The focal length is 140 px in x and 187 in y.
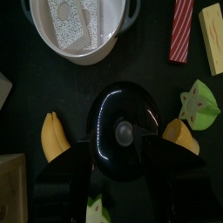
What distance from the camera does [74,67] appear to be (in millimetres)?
229

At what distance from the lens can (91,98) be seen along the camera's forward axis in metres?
0.230

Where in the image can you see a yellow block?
(211, 33)

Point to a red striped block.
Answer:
(181, 30)
